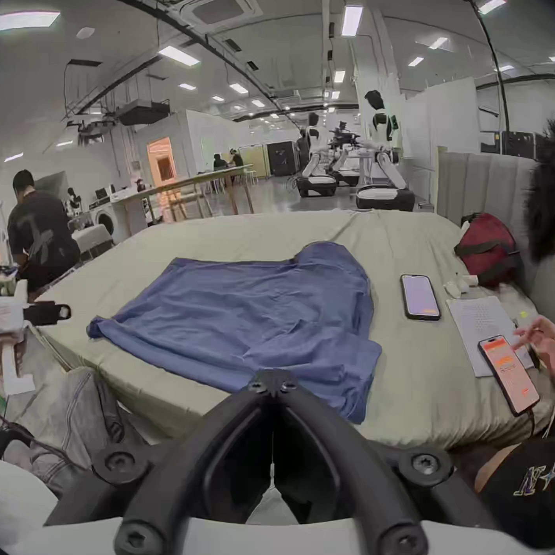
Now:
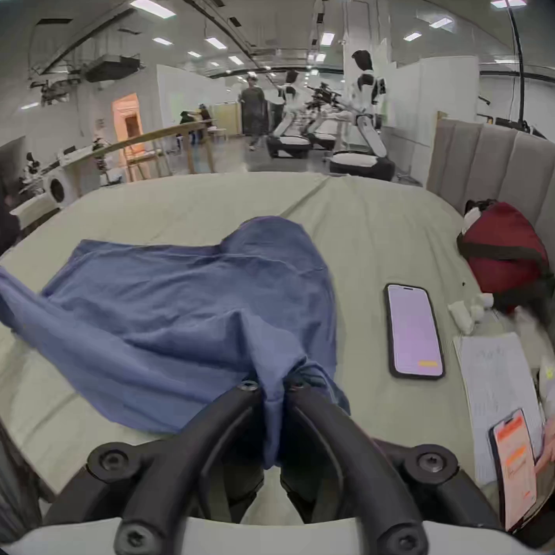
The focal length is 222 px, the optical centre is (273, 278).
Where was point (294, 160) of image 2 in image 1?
[324, 199]
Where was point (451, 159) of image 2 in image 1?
[451, 186]
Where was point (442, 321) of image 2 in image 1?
[439, 292]
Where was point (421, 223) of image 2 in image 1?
[428, 239]
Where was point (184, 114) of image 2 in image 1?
[217, 157]
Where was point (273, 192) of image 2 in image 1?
[318, 226]
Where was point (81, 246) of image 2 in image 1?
[176, 262]
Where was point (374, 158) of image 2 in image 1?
[395, 191]
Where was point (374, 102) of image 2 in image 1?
[390, 139]
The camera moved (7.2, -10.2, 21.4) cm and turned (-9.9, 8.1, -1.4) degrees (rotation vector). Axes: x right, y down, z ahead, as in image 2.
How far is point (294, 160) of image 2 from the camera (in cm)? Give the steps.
In image 1: (324, 199)
Lens distortion: too large to triangulate
Estimated depth ≈ 324.5 cm
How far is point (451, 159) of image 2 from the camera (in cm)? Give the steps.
In image 1: (451, 186)
Lens distortion: too large to triangulate
Estimated depth ≈ 56.3 cm
